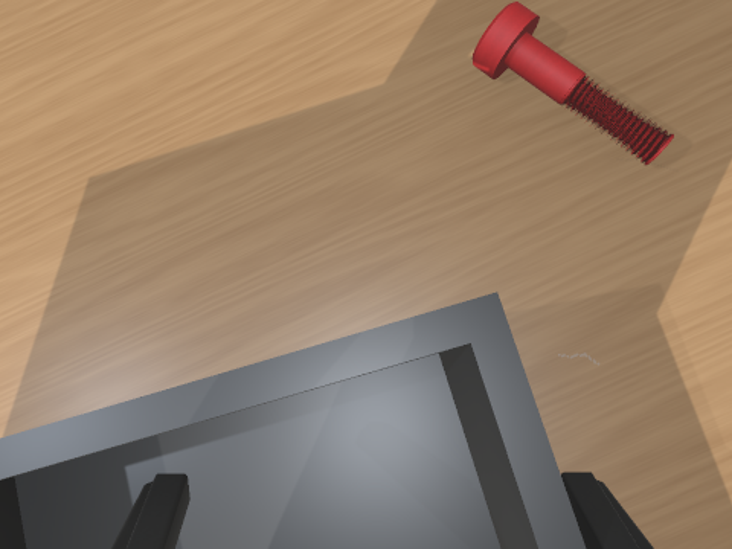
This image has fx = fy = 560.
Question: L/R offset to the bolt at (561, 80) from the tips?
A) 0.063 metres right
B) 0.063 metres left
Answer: A

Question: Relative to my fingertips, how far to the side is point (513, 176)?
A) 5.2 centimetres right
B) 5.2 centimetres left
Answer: A

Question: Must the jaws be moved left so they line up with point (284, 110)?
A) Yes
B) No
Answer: A

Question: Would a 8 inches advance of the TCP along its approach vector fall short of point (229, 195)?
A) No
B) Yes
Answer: A

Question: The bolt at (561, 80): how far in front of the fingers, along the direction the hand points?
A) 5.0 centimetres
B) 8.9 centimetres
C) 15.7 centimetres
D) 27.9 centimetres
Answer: B

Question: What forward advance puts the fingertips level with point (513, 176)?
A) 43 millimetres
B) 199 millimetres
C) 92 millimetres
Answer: C

